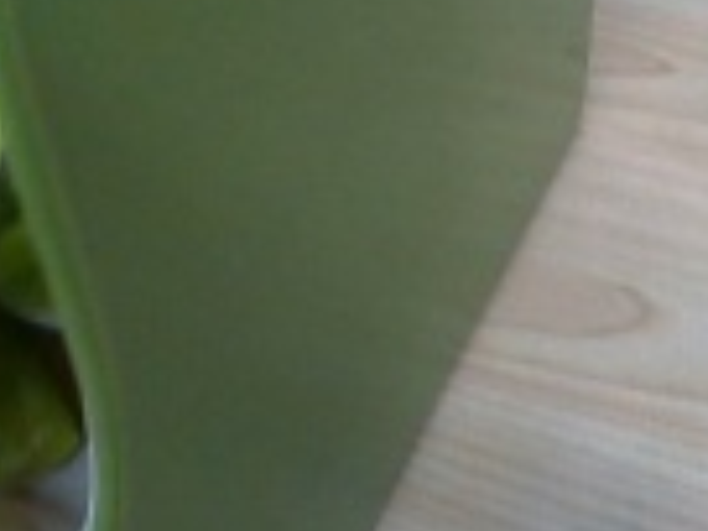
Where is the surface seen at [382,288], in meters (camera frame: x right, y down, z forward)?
(0.003, 0.003, 0.145)

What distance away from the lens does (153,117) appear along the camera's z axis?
0.084 metres

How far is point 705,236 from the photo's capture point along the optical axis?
0.689 feet

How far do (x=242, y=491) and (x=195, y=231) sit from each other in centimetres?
3.6

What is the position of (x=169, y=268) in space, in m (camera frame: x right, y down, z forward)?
(-0.015, 0.000, 0.092)

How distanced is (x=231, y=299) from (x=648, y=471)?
0.320ft

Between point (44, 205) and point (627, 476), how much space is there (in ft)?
0.414

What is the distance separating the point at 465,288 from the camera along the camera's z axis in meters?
0.184

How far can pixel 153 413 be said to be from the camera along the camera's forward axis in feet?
0.314

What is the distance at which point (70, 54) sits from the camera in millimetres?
73

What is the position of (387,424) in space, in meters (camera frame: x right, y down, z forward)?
(0.005, 0.023, 0.163)

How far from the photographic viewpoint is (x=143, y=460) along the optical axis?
9.5cm

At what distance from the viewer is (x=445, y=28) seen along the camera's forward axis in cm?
14.0

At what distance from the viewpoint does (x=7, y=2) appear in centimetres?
6.6

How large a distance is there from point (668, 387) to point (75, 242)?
132 millimetres

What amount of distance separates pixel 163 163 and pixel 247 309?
25 mm

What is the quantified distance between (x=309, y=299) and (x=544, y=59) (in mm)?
85

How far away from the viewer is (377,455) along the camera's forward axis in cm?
16.2
